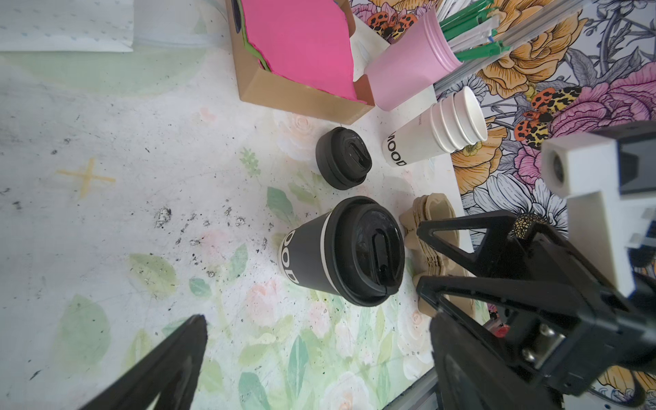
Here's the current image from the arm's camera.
versus the cardboard box seen at (x=265, y=89), the cup in camera depth: closer
Vertical direction of the round black lid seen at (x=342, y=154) from the cardboard box seen at (x=265, y=89) in the frame: down
toward the cup, the camera-relative depth direction for the round black lid: closer
In image coordinates, the gripper lies on the following side of the round black lid: left.
From the jaws, the cup is off to the right as seen in the photo.
The way the round black lid must go, vertically in the frame, to land at the cup is down.
